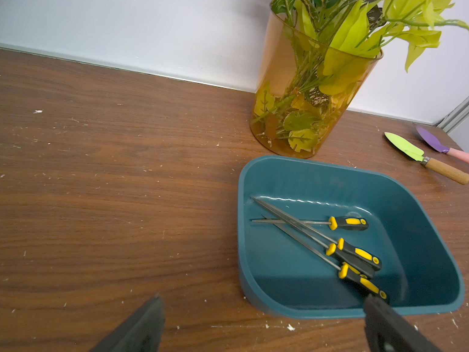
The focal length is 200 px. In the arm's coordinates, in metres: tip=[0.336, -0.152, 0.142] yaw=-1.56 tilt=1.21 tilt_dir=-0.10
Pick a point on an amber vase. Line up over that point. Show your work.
Amber vase: pixel (312, 77)
Where the gripper would land: (222, 339)
Offset right in the image ≈ 0.071 m
Offset up in the image ≈ 0.258 m
Image right, in the arm's axes = (cos(yaw), sin(yaw)) = (cos(-1.56), sin(-1.56)) = (0.011, -1.000)
Image up, in the arm's axes = (-sin(yaw), cos(yaw)) = (1.000, 0.011)
Move = offset right × image right + offset up × image up = 0.071 × (0.011, -1.000) + 0.258 × (1.000, 0.011) = (0.259, -0.068) m
Goal = tip + move = (0.336, -0.152) + (0.259, -0.068) = (0.595, -0.220) m
Length of the move = √(0.259² + (-0.068)²) = 0.268 m
Lined up before moving (within 0.02 m)? 0.268 ≥ 0.02, so no
